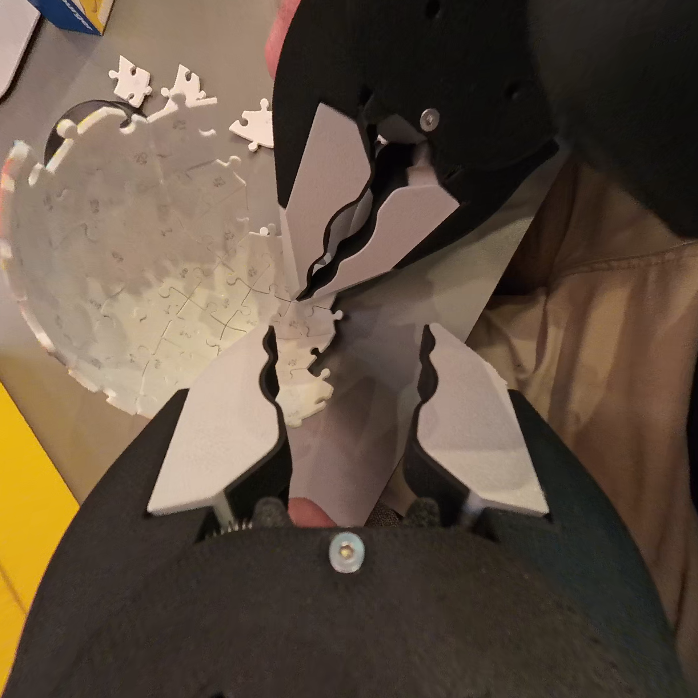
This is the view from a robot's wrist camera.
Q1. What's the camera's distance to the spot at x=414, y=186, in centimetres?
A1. Approximately 11.1 centimetres

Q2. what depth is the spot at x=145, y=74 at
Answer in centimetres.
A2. Approximately 20.9 centimetres

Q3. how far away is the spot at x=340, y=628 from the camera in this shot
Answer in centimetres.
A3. Approximately 4.1 centimetres

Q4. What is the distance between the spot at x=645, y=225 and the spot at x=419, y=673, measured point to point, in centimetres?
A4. Approximately 22.7 centimetres

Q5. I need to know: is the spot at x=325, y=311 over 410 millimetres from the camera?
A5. No

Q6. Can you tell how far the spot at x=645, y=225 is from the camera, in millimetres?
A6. Approximately 162 millimetres

